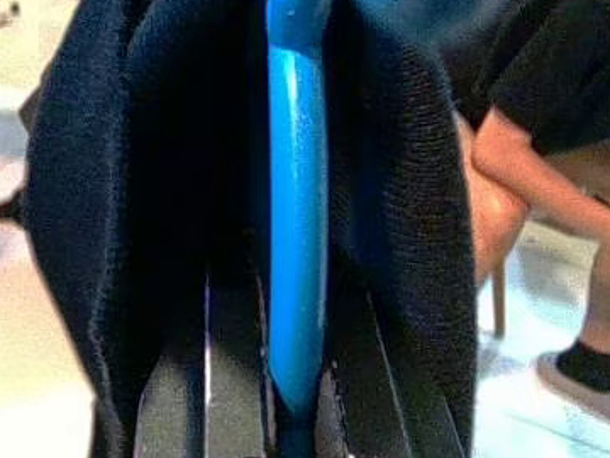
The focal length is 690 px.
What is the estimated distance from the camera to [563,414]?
1.232 metres

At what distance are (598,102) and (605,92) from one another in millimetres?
14

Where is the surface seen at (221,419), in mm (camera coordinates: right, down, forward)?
(-8, 18, 66)

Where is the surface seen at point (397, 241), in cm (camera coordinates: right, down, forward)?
(1.2, 0.1, 9.1)

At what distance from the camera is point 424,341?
0.300 feet

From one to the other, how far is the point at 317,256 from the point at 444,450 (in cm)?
2.3

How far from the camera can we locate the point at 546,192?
35.20 inches

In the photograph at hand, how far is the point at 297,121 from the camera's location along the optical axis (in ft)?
0.236

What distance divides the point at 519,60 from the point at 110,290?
882 mm

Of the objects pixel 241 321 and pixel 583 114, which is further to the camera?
pixel 583 114

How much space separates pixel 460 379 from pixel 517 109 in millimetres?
847

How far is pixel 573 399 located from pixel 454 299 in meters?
1.266

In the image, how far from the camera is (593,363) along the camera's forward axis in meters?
1.223

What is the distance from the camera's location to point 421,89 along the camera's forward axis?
8.4 cm

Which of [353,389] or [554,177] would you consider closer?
[353,389]

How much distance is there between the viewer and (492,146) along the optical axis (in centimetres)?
91.0

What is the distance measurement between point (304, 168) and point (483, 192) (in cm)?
87.5

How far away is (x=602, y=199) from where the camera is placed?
103.8cm

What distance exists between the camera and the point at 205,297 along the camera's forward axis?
7.9 cm

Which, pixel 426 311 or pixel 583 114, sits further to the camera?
pixel 583 114

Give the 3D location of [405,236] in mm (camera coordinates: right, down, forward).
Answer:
(13, 1, 91)
